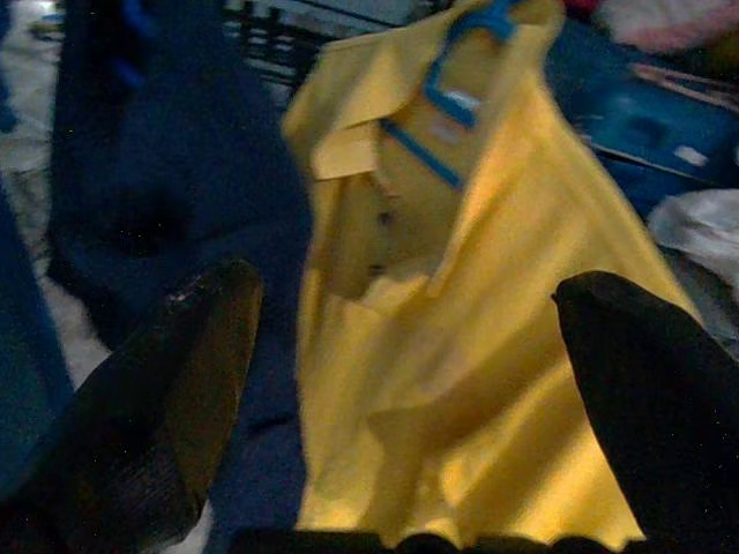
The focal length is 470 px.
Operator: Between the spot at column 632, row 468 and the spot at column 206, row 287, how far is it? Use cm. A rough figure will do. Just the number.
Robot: 8
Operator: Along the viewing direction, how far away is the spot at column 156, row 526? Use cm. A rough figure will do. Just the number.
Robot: 6
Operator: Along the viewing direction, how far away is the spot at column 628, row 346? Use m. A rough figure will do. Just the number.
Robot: 0.08
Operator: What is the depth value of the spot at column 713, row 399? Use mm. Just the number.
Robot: 62
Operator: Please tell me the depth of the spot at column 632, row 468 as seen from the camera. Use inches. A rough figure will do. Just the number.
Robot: 3
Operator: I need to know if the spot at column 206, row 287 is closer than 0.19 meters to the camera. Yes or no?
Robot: yes
